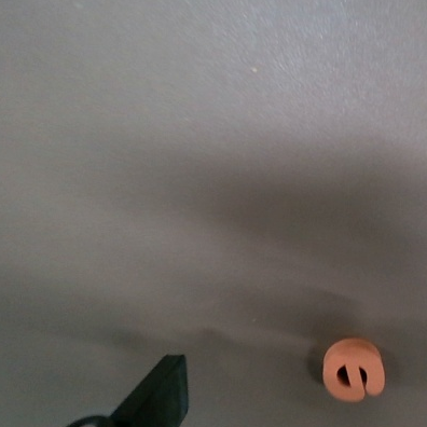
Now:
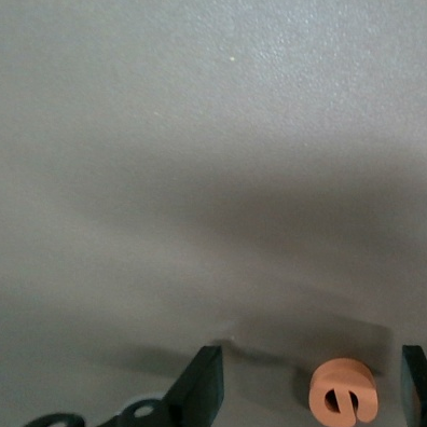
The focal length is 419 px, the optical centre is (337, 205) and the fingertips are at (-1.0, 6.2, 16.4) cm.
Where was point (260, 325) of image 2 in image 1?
[265, 305]
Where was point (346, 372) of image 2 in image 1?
[356, 350]
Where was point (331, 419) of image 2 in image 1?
[343, 393]
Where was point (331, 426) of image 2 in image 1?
[343, 399]
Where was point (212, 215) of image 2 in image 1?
[219, 207]
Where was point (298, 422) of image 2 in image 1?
[311, 396]
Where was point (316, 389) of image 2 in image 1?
[329, 366]
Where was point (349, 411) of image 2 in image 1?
[359, 385]
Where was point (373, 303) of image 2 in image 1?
[378, 287]
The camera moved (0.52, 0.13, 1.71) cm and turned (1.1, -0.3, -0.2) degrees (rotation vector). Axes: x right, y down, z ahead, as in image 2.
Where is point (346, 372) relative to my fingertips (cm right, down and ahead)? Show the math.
Same point in image 1: (356, 350)
Lens distortion: small
With the camera's turn undone = (356, 350) rotated by (-1.1, 0.3, 0.2) degrees = (358, 359)
Shift in y = 359 - 372 = -13 px
Pixels from centre = 359 - 205 = 154 px
Depth = (focal length · move down - pixels from centre · move ahead) / shift = (419 · 0.13 - 154 · 1.71) / (-13) = (54.47 - 263.34) / (-13) = -208.87 / (-13) = 16.1 cm
Right of the camera = (x - centre x) · depth / focal length = (346 - 337) · 16.1 / 419 = 0.3 cm
Down from the camera = (y - centre y) · depth / focal length = (372 - 205) · 16.1 / 419 = 6.4 cm
From the fingertips = (right, down, depth) - fingertips = (0.3, 6.4, 16.1) - (-1.0, 6.2, 16.4) = (1.3, 0.2, -0.3) cm
Between the fingers? yes
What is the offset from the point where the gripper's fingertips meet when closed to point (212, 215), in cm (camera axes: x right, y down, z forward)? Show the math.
Same point in image 1: (219, 207)
Lens distortion: small
With the camera's turn undone = (219, 207) rotated by (-1.1, 0.3, 0.2) degrees = (221, 215)
Shift in x = 221 - 212 = 9 px, too small to triangulate
Depth by eye ≈ 14.8 cm
Right of the camera = (x - centre x) · depth / focal length = (212 - 337) · 14.8 / 419 = -4.4 cm
Down from the camera = (y - centre y) · depth / focal length = (215 - 205) · 14.8 / 419 = 0.4 cm
From the fingertips = (right, down, depth) - fingertips = (-4.4, 0.4, 14.8) - (-1.0, 6.2, 16.4) = (-3.4, -5.8, -1.6) cm
Between the fingers? no
